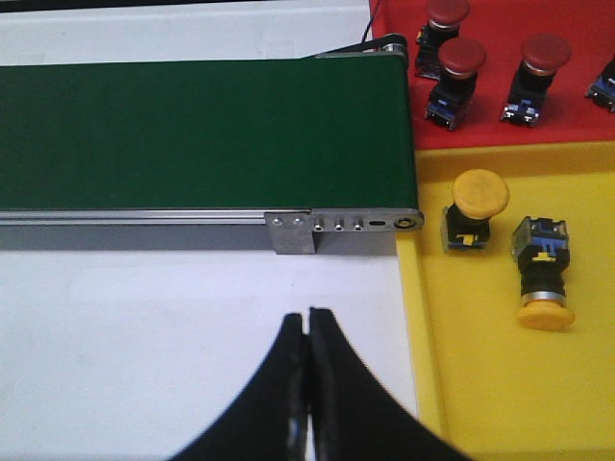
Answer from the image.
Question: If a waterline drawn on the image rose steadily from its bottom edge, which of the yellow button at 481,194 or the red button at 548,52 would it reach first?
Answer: the yellow button

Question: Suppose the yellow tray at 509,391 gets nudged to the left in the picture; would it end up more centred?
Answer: yes

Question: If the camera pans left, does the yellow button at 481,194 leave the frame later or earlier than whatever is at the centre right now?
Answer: earlier

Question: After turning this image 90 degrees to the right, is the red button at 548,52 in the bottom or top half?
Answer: bottom

